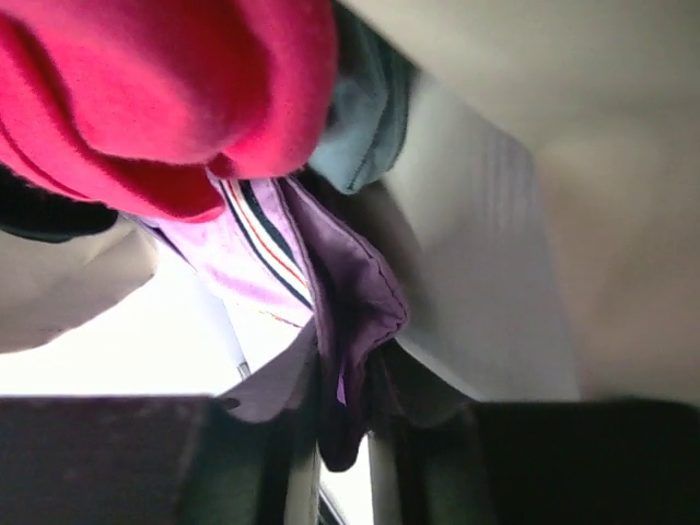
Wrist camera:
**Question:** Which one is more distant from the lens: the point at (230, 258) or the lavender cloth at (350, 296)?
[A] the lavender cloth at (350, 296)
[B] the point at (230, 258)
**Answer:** B

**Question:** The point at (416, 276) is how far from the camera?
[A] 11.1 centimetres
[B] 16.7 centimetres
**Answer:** A

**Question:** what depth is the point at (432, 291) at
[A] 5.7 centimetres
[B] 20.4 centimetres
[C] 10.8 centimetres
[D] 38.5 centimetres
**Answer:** C

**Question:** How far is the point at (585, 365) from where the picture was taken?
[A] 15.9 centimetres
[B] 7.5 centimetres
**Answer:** B

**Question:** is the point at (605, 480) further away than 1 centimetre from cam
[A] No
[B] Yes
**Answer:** B

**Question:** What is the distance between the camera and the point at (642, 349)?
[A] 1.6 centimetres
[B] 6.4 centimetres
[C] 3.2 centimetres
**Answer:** B

